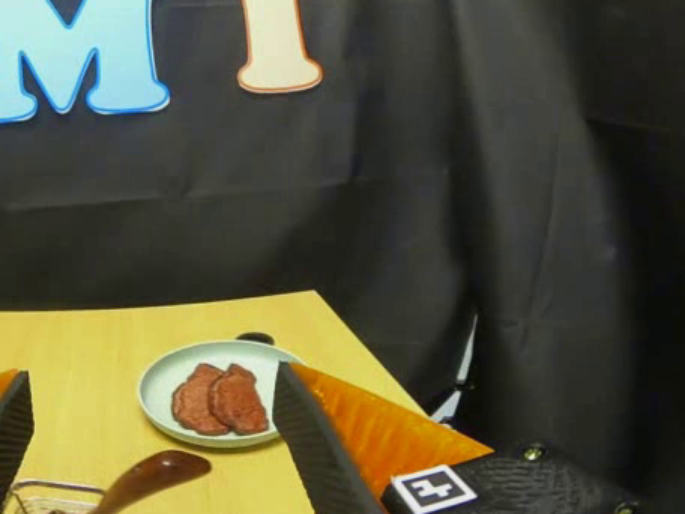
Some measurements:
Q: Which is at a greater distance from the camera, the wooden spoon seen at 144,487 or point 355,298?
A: point 355,298
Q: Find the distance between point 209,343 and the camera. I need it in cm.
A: 59.4 cm
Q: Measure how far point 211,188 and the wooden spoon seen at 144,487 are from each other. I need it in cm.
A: 65.3 cm
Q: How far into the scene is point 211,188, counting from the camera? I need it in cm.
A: 78.8 cm
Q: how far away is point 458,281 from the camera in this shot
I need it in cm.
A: 84.5 cm
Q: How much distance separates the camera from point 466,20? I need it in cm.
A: 74.3 cm
